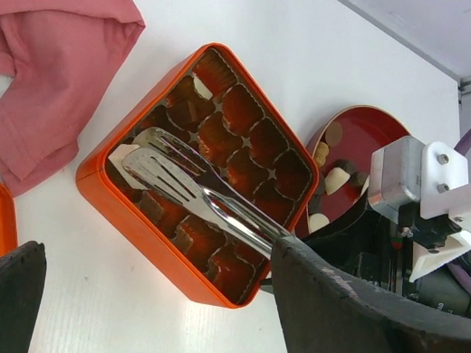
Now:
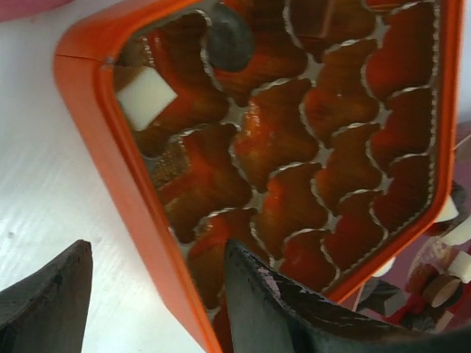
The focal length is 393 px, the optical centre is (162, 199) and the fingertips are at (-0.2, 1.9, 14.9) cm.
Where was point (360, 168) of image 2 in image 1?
[254, 171]
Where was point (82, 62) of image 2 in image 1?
[92, 175]
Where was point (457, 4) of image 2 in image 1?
[251, 80]
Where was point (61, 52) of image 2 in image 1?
[78, 178]
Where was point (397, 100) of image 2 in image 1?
[254, 131]
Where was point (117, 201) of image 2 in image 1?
[133, 240]
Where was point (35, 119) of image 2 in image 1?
[79, 216]
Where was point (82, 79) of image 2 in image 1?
[94, 182]
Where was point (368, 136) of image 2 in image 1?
[248, 153]
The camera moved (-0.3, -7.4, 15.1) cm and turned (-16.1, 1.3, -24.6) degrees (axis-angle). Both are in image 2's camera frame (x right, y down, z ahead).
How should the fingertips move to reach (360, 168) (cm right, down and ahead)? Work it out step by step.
Match in image 1: (254, 171)
Lens distortion: small
Corrected for the turn = (254, 171) rotated by (16.1, -1.3, 24.6) degrees = (276, 101)
Disparity in x = 276 - 360 = -84 px
Pixels from centre = 276 - 162 = 114 px
Depth = (focal length * move right - pixels from centre * move ahead) / disparity = (393 * (-0.3) - 114 * 15.1) / (-84) = (-117.9 - 1721.4) / (-84) = -1839.3 / (-84) = 21.9 cm
Right of the camera = (x - centre x) * depth / focal length = (360 - 162) * 21.9 / 393 = 11.0 cm
Down from the camera = (y - centre y) * depth / focal length = (168 - 199) * 21.9 / 393 = -1.7 cm
From the fingertips = (right, down, depth) - fingertips = (11.0, -1.7, 21.9) - (-0.2, 1.9, 14.9) = (11.2, -3.6, 7.0) cm
Would the fingertips close on that exact spot? no
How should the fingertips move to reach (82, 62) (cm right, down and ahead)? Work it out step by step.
Match in image 1: (92, 175)
Lens distortion: small
Corrected for the turn = (92, 175) rotated by (16.1, -1.3, 24.6) degrees = (120, 30)
Disparity in x = 120 - 82 = 38 px
Pixels from centre = 120 - 162 = -42 px
Depth = (focal length * move right - pixels from centre * move ahead) / disparity = (393 * (-0.3) - (-42) * 15.1) / 38 = (-117.9 - (-634.2)) / 38 = 516.3 / 38 = 13.6 cm
Right of the camera = (x - centre x) * depth / focal length = (82 - 162) * 13.6 / 393 = -2.8 cm
Down from the camera = (y - centre y) * depth / focal length = (62 - 199) * 13.6 / 393 = -4.7 cm
From the fingertips = (right, down, depth) - fingertips = (-2.8, -4.7, 13.6) - (-0.2, 1.9, 14.9) = (-2.6, -6.6, -1.3) cm
Would the fingertips close on that exact spot? no
